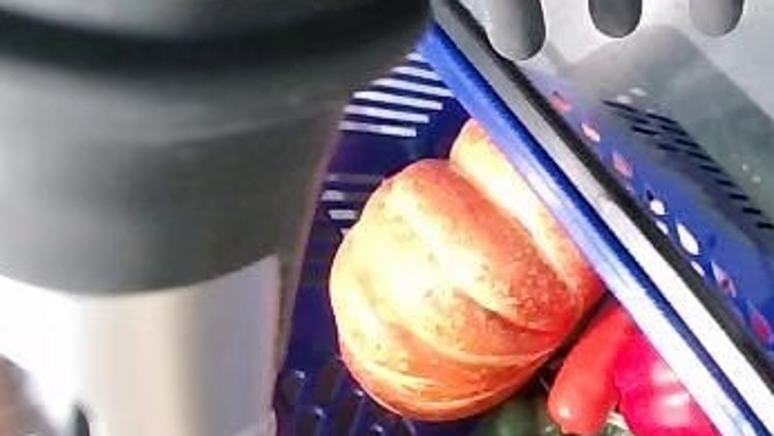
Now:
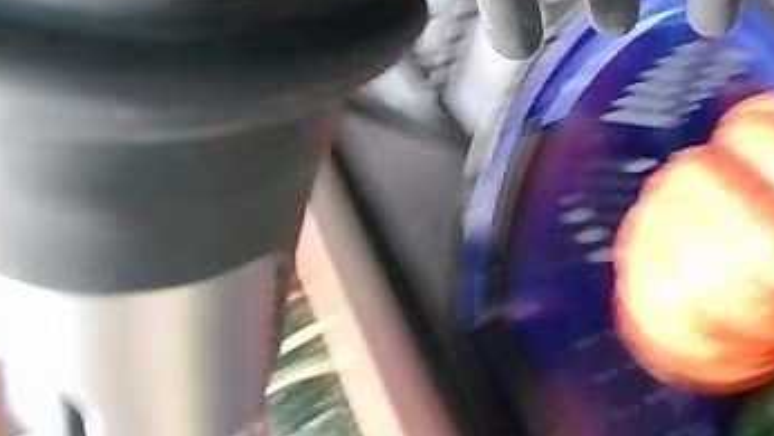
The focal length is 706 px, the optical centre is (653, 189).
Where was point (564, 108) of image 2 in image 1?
hidden
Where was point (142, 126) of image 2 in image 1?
on the gripper
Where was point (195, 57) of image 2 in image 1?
on the gripper
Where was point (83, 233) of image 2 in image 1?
on the gripper
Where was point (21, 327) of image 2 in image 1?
on the gripper
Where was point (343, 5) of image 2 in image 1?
on the gripper
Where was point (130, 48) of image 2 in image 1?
on the gripper
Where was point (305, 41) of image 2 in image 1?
on the gripper
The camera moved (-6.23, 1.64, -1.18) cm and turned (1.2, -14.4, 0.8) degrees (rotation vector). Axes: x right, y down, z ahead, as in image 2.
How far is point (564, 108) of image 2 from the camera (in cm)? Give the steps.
In image 1: hidden, so can't triangulate
Depth ~ 43.7 cm
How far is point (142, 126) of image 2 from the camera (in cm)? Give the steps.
In image 1: it moves with the camera, so can't triangulate
Depth ~ 4.8 cm
